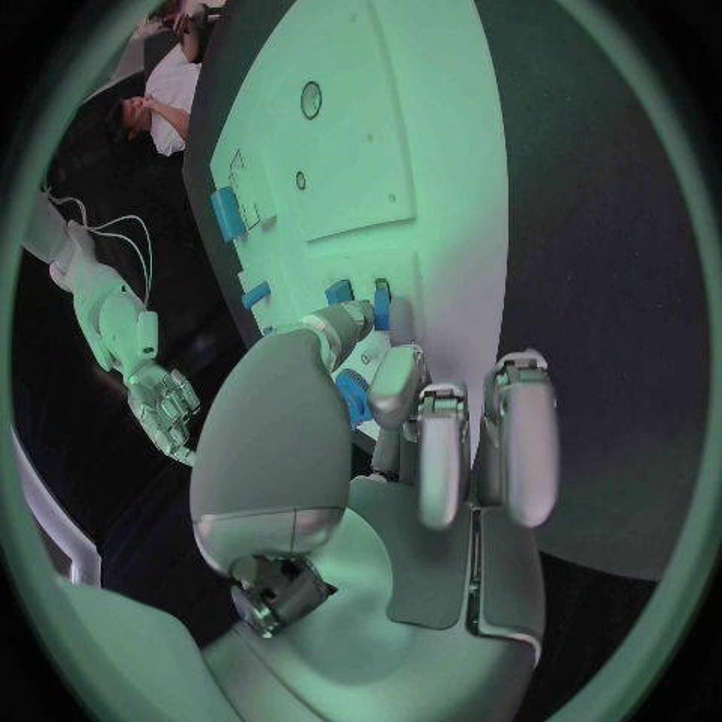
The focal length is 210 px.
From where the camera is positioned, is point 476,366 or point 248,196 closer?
point 476,366

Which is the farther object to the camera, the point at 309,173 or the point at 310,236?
the point at 310,236

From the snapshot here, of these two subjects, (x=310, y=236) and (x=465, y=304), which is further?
(x=310, y=236)

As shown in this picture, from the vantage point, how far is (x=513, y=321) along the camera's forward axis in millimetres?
99

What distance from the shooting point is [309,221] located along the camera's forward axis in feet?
0.493

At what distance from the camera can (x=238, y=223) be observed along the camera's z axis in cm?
22.0

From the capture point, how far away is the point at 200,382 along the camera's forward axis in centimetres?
94.8

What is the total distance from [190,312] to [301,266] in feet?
3.421

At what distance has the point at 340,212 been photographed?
5.00 inches

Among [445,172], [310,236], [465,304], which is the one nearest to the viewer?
[445,172]

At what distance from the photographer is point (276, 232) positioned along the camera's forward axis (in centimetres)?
19.8

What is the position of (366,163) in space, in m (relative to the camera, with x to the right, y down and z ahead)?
(0.001, -0.093, 0.099)

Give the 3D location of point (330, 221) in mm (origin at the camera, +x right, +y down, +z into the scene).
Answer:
(-25, -82, 137)

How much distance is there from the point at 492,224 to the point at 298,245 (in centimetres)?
17.1

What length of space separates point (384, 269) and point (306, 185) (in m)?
0.084

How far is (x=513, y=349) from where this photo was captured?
0.348ft

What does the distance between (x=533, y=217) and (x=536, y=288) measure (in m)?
0.030

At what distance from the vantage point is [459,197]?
0.282ft

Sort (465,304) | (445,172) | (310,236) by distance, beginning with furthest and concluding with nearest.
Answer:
(310,236) → (465,304) → (445,172)

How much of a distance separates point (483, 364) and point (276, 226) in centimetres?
22.5

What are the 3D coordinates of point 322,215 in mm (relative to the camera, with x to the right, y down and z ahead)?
(-32, -88, 138)

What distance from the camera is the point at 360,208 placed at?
11.6 cm
